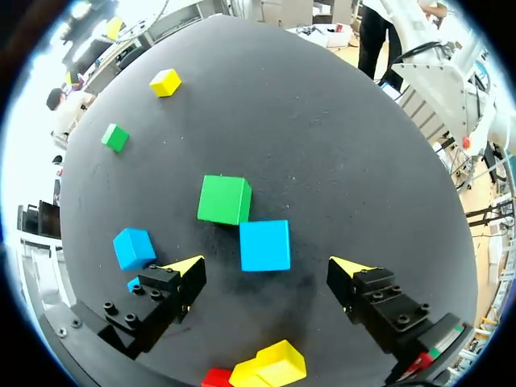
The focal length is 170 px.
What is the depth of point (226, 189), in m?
0.11
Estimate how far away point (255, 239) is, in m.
0.10
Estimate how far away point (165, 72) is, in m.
0.16
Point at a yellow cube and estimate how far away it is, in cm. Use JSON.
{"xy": [165, 82], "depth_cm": 15.9}
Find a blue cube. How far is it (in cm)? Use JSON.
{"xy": [264, 239], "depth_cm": 10.0}
